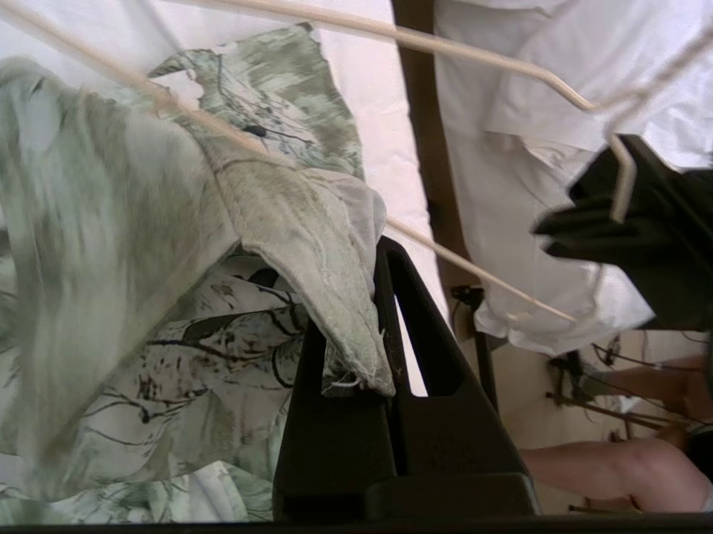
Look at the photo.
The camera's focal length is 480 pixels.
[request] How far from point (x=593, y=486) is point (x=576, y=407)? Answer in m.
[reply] 0.94 m.
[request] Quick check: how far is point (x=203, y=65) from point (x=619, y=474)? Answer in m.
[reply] 1.31 m.
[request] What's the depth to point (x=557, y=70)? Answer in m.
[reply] 0.90 m.
